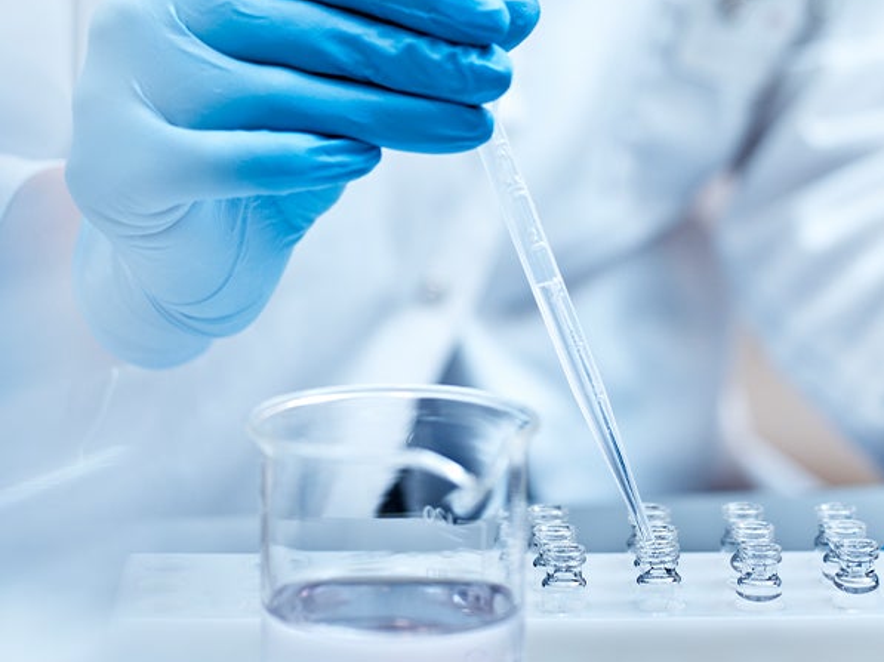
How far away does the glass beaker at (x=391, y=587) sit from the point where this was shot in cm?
51.9cm
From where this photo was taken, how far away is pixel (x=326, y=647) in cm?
49.8cm
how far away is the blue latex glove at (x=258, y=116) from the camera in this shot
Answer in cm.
58.9cm
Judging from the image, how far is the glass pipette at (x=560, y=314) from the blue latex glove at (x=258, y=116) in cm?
10.0cm
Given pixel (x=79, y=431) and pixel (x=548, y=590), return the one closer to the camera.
pixel (x=548, y=590)
